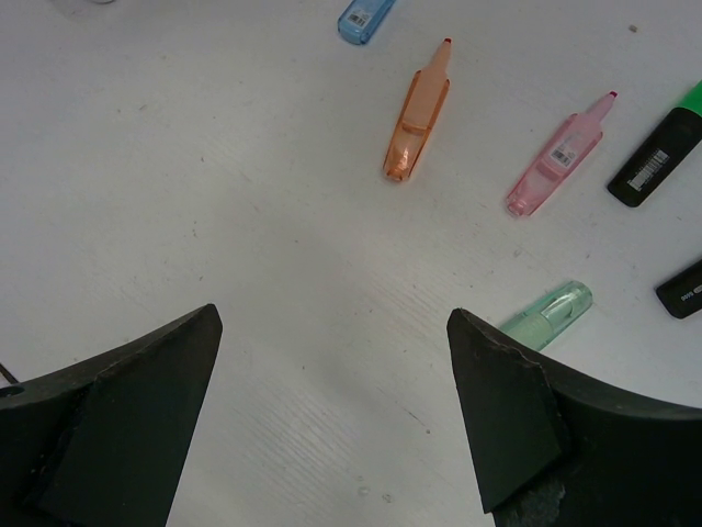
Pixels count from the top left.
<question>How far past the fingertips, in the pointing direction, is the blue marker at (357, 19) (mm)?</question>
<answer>263 millimetres</answer>
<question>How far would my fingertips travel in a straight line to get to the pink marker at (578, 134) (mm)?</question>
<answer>242 millimetres</answer>
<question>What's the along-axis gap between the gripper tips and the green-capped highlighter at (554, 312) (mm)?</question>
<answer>70 millimetres</answer>
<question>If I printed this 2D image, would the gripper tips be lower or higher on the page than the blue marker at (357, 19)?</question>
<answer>lower</answer>
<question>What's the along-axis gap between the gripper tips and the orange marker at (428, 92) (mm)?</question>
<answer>209 millimetres</answer>
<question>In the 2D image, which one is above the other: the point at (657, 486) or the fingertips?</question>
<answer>the fingertips</answer>
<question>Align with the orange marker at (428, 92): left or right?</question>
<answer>right</answer>
